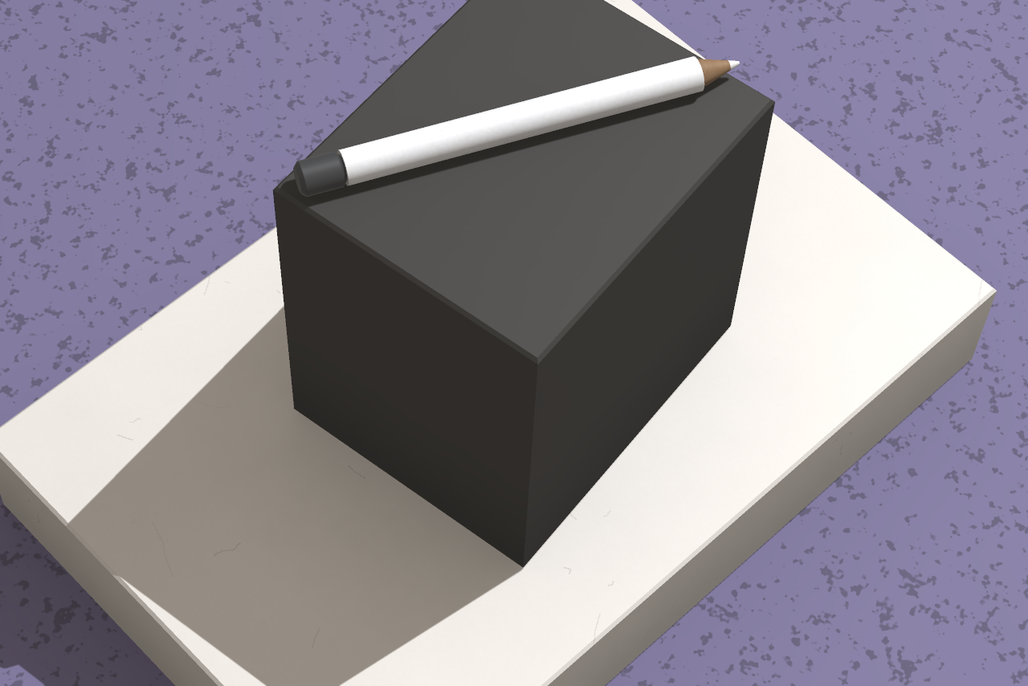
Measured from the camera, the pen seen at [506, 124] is 0.490 meters away.
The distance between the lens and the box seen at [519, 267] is 0.479 meters.
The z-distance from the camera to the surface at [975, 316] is 0.592 meters.
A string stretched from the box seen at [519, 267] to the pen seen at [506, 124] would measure 0.032 meters.
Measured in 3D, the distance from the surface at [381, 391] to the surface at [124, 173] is 0.153 meters.
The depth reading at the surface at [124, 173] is 0.643 meters.
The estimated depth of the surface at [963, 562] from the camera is 0.586 meters.
